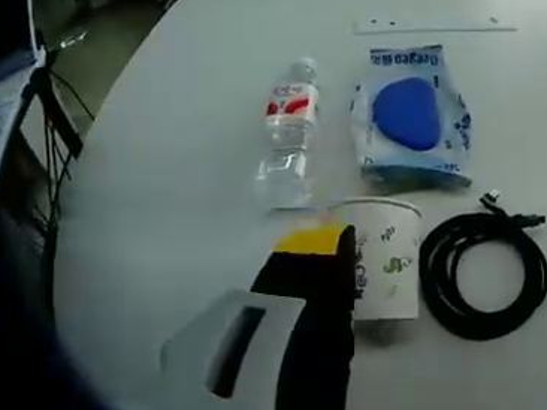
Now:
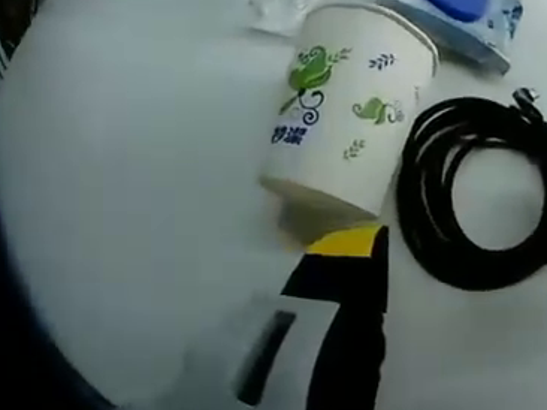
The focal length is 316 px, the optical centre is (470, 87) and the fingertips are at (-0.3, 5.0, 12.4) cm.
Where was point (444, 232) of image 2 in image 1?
[460, 309]
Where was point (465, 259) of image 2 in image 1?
[478, 322]
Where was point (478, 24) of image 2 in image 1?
[438, 149]
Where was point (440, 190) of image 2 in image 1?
[449, 283]
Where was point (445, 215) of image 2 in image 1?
[457, 299]
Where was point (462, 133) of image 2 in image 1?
[455, 240]
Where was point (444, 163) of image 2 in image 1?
[447, 265]
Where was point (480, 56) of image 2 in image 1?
[446, 181]
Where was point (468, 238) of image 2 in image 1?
[476, 309]
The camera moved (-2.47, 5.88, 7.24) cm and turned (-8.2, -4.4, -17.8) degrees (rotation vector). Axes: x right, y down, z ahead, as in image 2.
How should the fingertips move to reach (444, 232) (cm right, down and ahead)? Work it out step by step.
Match in image 1: (460, 309)
Lens distortion: too large to triangulate
Depth by eye ≈ 13.9 cm
Right of the camera ≈ -1.2 cm
Down from the camera ≈ 6.9 cm
From the fingertips = (right, down, depth) - fingertips = (-1.2, 6.9, 13.9) - (-0.3, 5.0, 12.4) = (-0.9, 1.9, 1.5) cm
Would closing now pinch that exact spot? no
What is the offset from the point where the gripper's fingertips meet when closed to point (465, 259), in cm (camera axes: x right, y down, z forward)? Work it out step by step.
Match in image 1: (478, 322)
Lens distortion: too large to triangulate
Depth by eye ≈ 13.6 cm
Right of the camera ≈ -0.2 cm
Down from the camera ≈ 8.3 cm
From the fingertips = (right, down, depth) - fingertips = (-0.2, 8.3, 13.6) - (-0.3, 5.0, 12.4) = (0.1, 3.3, 1.2) cm
Would closing now pinch that exact spot? no
